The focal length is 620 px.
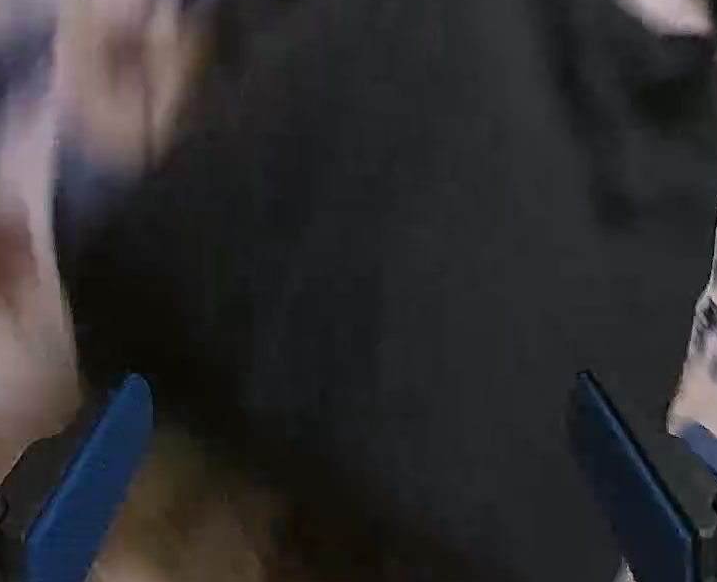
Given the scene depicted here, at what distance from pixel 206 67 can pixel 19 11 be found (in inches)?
2.30

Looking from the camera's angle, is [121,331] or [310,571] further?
[310,571]

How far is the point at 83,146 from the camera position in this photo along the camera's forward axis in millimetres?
149

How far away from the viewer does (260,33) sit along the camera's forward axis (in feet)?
0.591

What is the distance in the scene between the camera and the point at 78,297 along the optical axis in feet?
0.487

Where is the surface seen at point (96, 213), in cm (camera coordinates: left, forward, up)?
(6.8, 15.1, 1.9)

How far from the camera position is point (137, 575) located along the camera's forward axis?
15.4 cm

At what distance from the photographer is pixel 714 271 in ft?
1.137

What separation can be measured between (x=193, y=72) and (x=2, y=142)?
0.060 metres

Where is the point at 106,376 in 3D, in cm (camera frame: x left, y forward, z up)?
(6.6, 15.3, -2.4)

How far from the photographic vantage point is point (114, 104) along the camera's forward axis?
15.4 cm

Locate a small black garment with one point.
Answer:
(402, 164)

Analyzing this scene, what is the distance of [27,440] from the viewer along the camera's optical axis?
0.139 meters

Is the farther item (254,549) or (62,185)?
(254,549)

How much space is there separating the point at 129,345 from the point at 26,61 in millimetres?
80

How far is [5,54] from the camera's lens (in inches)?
5.28

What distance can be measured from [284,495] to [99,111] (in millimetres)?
122
